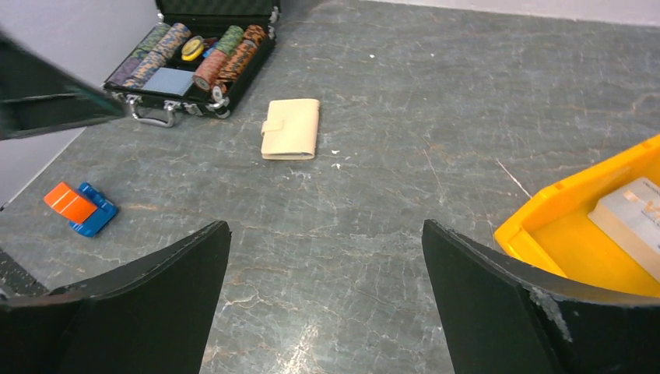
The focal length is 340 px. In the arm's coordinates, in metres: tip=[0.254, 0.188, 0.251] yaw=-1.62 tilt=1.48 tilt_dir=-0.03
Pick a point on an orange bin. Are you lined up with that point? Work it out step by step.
Orange bin: at (545, 210)
Spot straight below the gripper: (379, 332)
Offset right in the picture ≈ 0.171 m
Offset up in the picture ≈ 0.090 m
Picture right, in the arm's axes = (cos(yaw), sin(yaw)) = (cos(-1.62), sin(-1.62)) = (-0.049, -0.999)
Picture up, in the arm's axes = (-sin(yaw), cos(yaw)) = (0.999, -0.049)
Move = offset right × picture right + offset up × picture up = 0.171 × (-0.049, -0.999) + 0.090 × (0.999, -0.049) = (0.082, -0.175) m
Target = tip + move = (0.254, 0.188) + (0.082, -0.175) = (0.336, 0.013) m
Length of the move = √(0.082² + (-0.175)²) = 0.193 m
Lined up (within 0.02 m)? 0.193 ≥ 0.02, so no
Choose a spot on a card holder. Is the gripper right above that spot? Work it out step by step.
Card holder: at (292, 128)
Spot straight below the gripper: (379, 332)
Offset right in the picture ≈ -0.100 m
Offset up in the picture ≈ 0.277 m
Picture right, in the arm's axes = (cos(yaw), sin(yaw)) = (cos(-1.62), sin(-1.62)) = (-0.049, -0.999)
Picture up, in the arm's axes = (-sin(yaw), cos(yaw)) = (0.999, -0.049)
Move = offset right × picture right + offset up × picture up = -0.100 × (-0.049, -0.999) + 0.277 × (0.999, -0.049) = (0.282, 0.086) m
Target = tip + move = (0.254, 0.188) + (0.282, 0.086) = (0.536, 0.274) m
Length of the move = √(0.282² + 0.086²) = 0.295 m
Lined up (within 0.02 m)? 0.295 ≥ 0.02, so no
